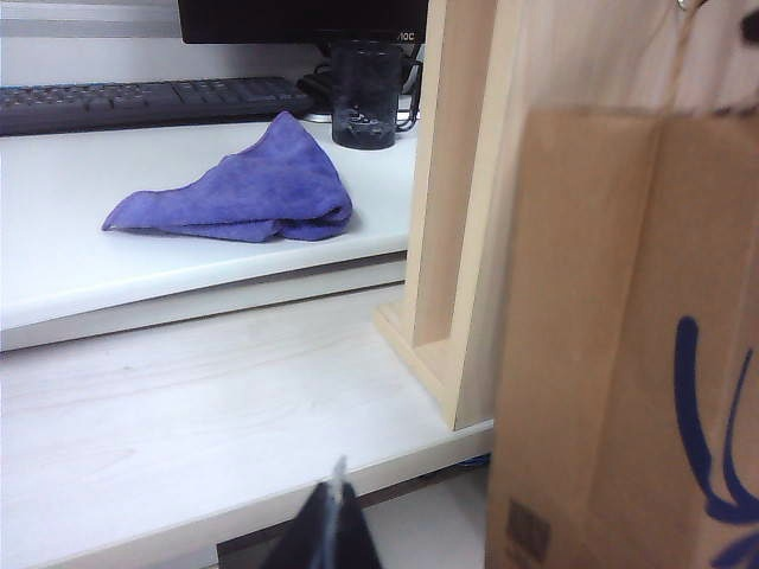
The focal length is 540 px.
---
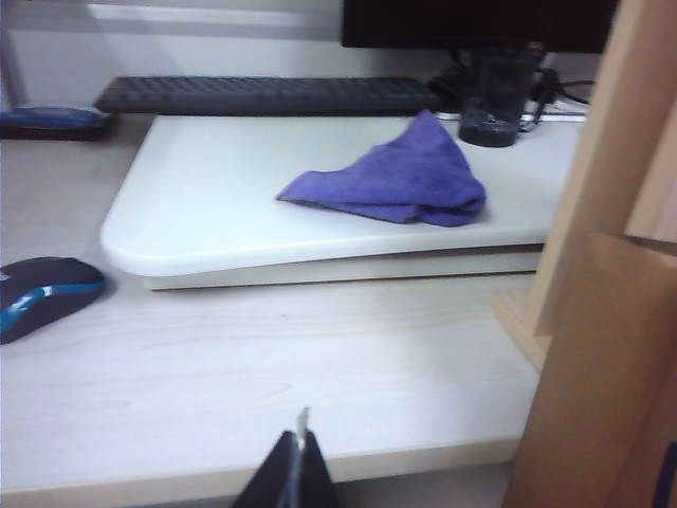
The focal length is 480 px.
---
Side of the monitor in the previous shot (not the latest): left.
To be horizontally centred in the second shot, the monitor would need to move left.
